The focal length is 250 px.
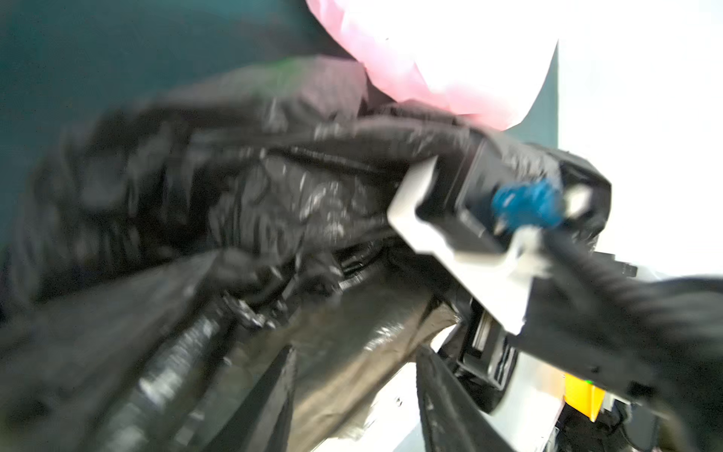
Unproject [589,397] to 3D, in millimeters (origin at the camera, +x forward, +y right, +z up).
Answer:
(656, 603, -434)

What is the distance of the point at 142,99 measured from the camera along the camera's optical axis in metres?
0.137

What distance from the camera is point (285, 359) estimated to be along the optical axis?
0.288ft

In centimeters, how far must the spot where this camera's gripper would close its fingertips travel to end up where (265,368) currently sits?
6.7

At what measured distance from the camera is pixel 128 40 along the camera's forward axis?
5.17 inches

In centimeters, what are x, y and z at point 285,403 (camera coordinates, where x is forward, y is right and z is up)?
(8.6, -2.4, -5.8)

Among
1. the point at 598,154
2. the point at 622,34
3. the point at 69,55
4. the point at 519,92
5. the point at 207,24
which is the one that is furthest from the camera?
the point at 598,154

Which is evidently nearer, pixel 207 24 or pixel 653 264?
pixel 207 24

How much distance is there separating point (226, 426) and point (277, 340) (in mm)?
79

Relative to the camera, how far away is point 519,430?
529mm

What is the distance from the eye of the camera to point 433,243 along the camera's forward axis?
11.8 centimetres

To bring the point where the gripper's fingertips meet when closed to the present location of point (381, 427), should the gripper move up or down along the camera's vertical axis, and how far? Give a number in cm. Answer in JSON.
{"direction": "down", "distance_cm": 15.8}

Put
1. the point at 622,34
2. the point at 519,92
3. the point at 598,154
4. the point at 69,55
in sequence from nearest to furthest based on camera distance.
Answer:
1. the point at 69,55
2. the point at 519,92
3. the point at 622,34
4. the point at 598,154

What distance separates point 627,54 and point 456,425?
725mm

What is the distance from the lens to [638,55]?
0.470 metres

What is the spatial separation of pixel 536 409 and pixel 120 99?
0.858 metres

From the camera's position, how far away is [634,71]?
1.566 feet

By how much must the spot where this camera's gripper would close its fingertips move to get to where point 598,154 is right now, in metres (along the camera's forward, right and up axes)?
(0.450, 0.521, 0.182)

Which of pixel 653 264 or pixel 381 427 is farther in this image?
pixel 653 264

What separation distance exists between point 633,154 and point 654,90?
10.8 cm

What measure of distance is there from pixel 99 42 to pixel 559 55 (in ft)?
2.456

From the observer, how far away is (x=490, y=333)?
0.148 m

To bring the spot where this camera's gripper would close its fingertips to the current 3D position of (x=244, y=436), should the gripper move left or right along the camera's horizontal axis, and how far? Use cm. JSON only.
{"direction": "left", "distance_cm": 2.7}

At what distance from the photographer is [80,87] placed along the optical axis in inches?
4.83

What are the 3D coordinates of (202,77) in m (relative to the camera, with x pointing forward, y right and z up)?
(0.151, -0.093, 0.080)

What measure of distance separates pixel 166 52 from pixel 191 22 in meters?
0.023

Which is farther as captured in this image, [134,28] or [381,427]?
[381,427]
